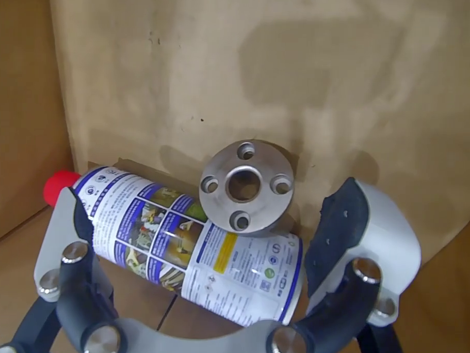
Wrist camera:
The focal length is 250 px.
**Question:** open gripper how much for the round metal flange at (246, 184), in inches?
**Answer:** 2.1 inches or so.

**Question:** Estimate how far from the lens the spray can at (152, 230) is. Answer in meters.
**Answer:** The camera is 0.148 meters from the spray can at (152, 230).

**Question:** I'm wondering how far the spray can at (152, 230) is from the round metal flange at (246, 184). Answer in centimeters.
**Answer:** Just about 6.2 centimeters.

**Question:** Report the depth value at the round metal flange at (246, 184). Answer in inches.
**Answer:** Roughly 5.8 inches.

